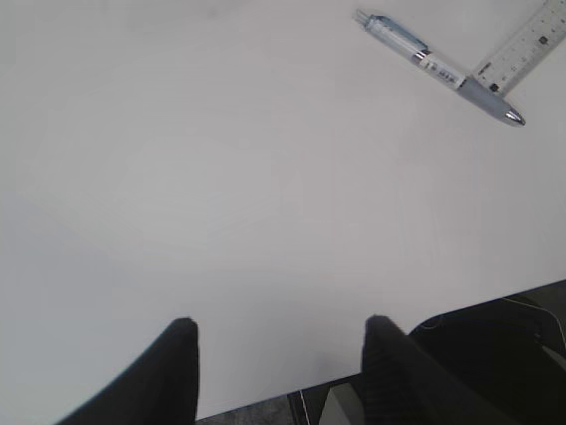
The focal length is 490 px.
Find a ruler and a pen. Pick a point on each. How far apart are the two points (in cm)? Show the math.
Ruler: at (557, 19), depth ≈ 36.9 cm
Pen: at (381, 27), depth ≈ 36.4 cm
Offset in the image plane ≈ 13.3 cm
Depth offset = 36.9 - 36.4 = 0.5 cm
Total distance = sqrt(offset in the image plane^2 + depth offset^2) = sqrt(13.3^2 + 0.5^2) = 13.3 cm
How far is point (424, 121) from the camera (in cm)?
36.8
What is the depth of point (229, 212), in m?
0.360
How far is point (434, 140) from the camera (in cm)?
36.7
